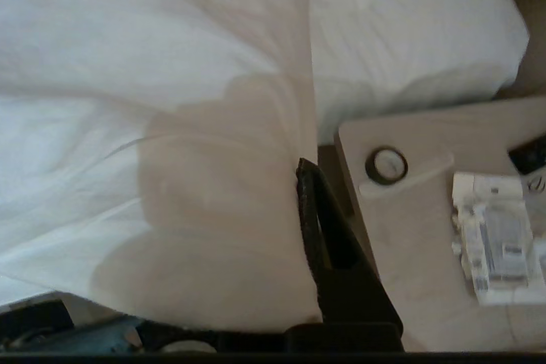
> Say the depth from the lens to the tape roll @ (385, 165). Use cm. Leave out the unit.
46.0
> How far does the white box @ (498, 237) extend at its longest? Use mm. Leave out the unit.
187
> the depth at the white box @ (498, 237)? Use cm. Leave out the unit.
45.9
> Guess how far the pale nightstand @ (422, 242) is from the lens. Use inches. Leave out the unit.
17.9
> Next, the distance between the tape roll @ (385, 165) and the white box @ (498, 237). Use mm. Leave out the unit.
191
